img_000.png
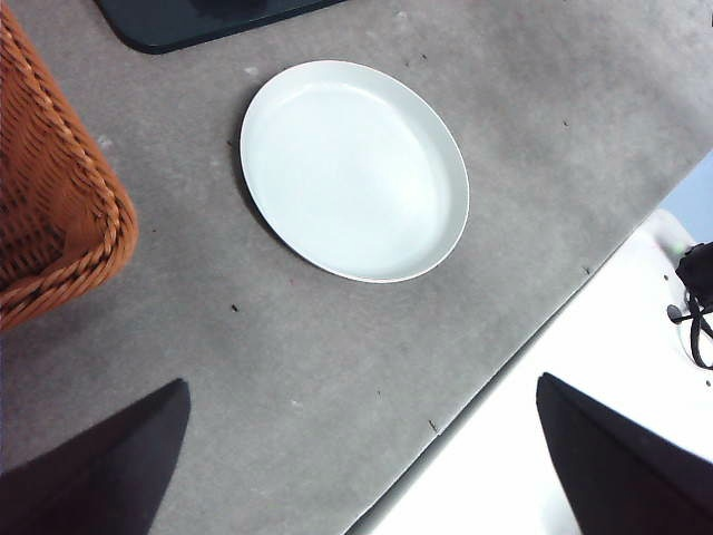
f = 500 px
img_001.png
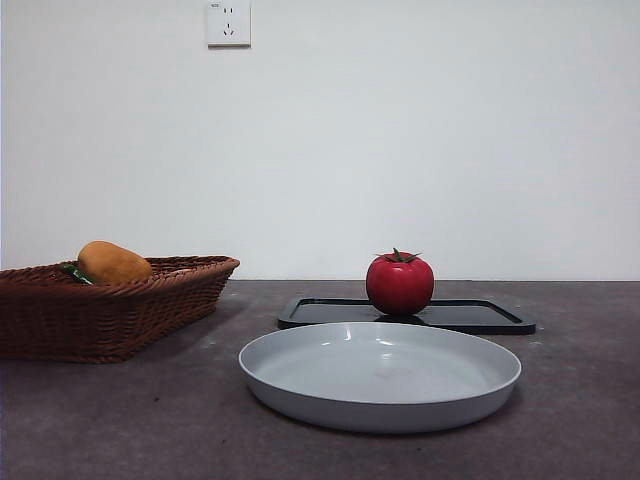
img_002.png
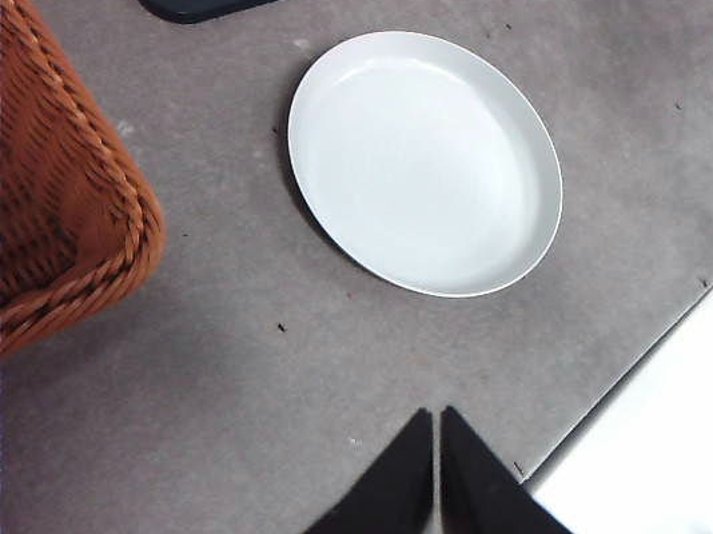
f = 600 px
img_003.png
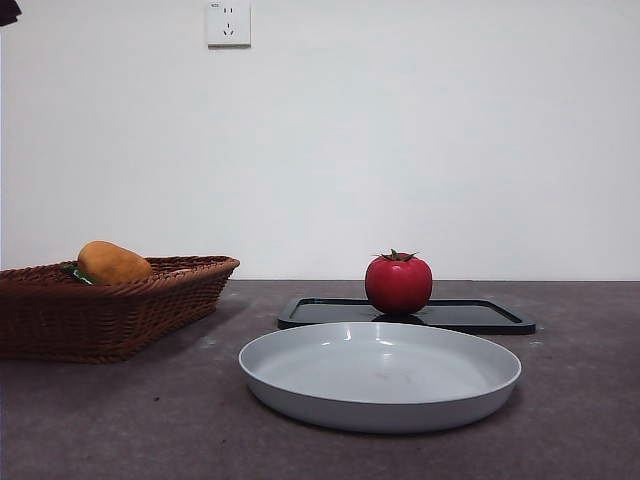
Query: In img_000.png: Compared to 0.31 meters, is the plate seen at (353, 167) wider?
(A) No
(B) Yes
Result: (A)
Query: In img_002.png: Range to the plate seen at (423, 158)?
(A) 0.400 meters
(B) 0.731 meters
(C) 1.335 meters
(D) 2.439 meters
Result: (A)
